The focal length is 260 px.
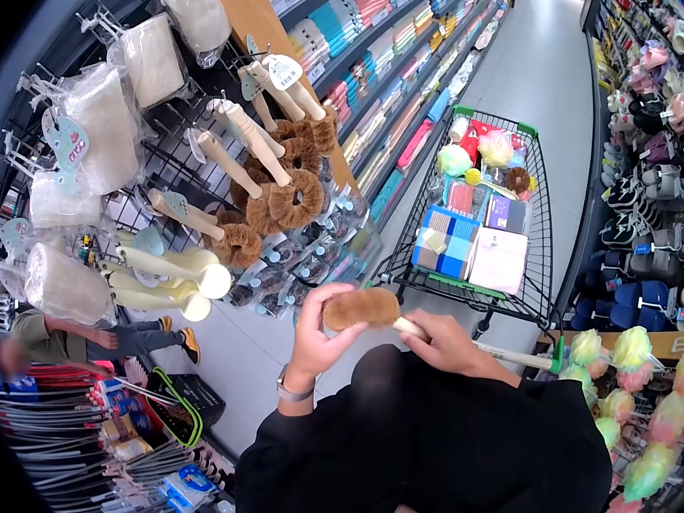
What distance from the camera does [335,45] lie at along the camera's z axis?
21.86 inches

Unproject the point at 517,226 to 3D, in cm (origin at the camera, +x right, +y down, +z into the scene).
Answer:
(58.8, -9.9, 74.2)

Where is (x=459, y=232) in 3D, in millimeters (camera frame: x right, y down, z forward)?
(365, -74, 761)

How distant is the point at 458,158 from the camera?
2.623ft

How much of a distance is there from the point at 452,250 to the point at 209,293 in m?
0.68

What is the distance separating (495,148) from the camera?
29.32 inches

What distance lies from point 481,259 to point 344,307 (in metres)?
0.69

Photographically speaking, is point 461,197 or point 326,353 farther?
point 461,197

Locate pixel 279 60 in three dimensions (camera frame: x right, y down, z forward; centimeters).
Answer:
(-9.0, -25.9, 27.2)

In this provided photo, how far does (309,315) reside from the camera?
0.29 metres

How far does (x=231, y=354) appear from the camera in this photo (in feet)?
6.66

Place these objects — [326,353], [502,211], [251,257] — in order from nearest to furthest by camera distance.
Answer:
[326,353], [251,257], [502,211]

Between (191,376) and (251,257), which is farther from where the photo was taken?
(191,376)

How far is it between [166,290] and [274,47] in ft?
1.52

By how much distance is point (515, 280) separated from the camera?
74.0 cm

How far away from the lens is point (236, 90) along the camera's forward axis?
33.0 centimetres

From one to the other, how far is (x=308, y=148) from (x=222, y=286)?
272 millimetres

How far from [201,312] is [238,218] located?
177mm

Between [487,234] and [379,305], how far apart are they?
69.2 centimetres

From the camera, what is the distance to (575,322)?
1003mm

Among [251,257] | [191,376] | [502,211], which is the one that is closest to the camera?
[251,257]

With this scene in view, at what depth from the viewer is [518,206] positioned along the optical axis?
0.74 metres
